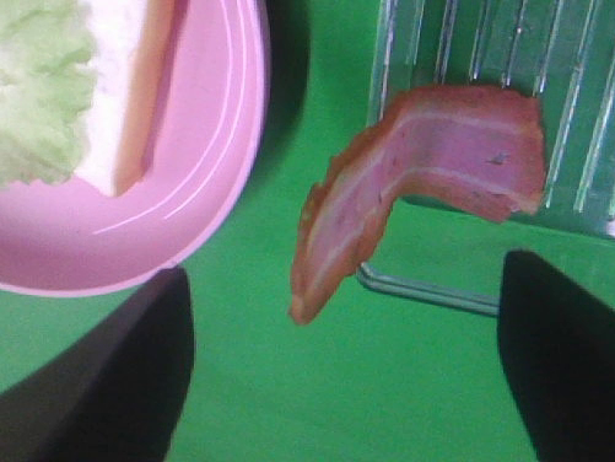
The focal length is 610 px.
The plate located at (41,240) sits on which side of the fingers, left or right?

left

From the jaws, how far left or right is the bacon strip located at (463,145), in m? Digits only. Positive means right.

+0.048

How far should the end effector advance along its axis to be level with the bacon strip located at (463,145), in m? Digits only.

0.099

If we only count the gripper's forward direction, how far is the plate located at (41,240) from the fingertips, in m? Digits only.

0.131

